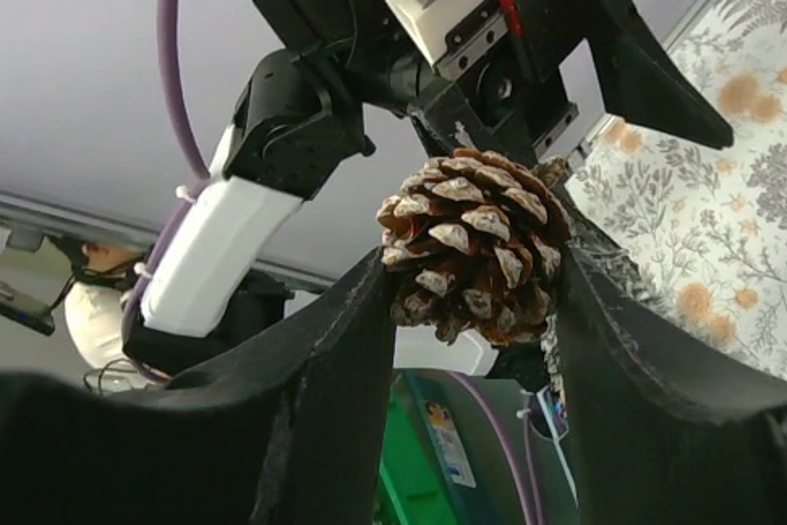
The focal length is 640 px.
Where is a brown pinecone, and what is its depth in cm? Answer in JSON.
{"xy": [476, 229], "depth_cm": 13.5}
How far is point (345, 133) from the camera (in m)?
0.365
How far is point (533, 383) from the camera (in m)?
0.626
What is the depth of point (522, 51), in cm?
31.1
